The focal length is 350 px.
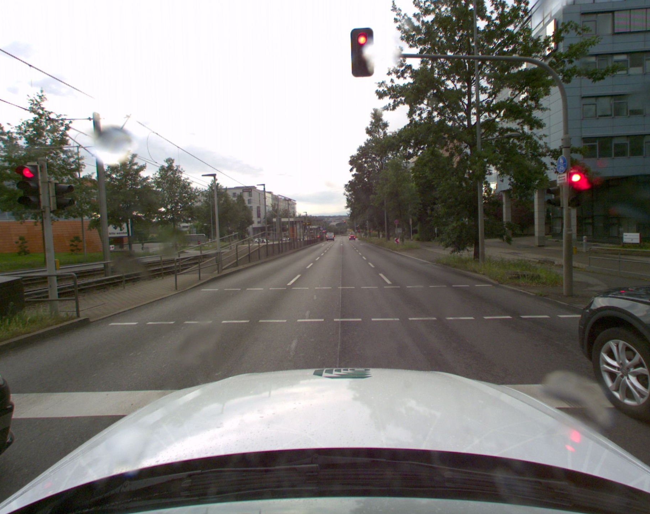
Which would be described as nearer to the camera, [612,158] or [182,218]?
[612,158]

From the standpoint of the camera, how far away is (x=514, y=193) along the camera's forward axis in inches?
574

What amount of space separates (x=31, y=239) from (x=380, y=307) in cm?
5046

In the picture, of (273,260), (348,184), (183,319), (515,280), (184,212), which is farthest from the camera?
(184,212)

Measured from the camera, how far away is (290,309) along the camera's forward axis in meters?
7.62

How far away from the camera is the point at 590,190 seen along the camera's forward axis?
1394 inches

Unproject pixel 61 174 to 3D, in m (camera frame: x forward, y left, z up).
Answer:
(32.81, 24.52, 7.66)

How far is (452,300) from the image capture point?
815 centimetres

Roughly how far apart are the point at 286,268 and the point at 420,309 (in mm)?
10775

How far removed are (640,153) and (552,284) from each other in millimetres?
30652

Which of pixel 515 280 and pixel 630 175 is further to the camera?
pixel 630 175

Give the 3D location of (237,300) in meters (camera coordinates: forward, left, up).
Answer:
(8.85, 2.18, -1.05)

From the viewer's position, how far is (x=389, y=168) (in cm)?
3701

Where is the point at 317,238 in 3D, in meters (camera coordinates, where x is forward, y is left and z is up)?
(75.75, 1.49, 4.11)

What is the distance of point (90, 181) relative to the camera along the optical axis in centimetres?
3199

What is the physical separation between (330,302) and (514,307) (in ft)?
13.0

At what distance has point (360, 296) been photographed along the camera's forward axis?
352 inches

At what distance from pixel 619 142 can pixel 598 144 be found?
5.39ft

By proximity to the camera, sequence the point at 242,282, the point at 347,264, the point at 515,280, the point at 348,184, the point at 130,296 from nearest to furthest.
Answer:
the point at 130,296
the point at 515,280
the point at 242,282
the point at 347,264
the point at 348,184

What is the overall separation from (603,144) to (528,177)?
2839 centimetres

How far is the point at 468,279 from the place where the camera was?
11.9 m

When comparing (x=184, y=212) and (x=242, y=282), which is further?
(x=184, y=212)

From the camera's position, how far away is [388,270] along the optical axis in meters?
15.4
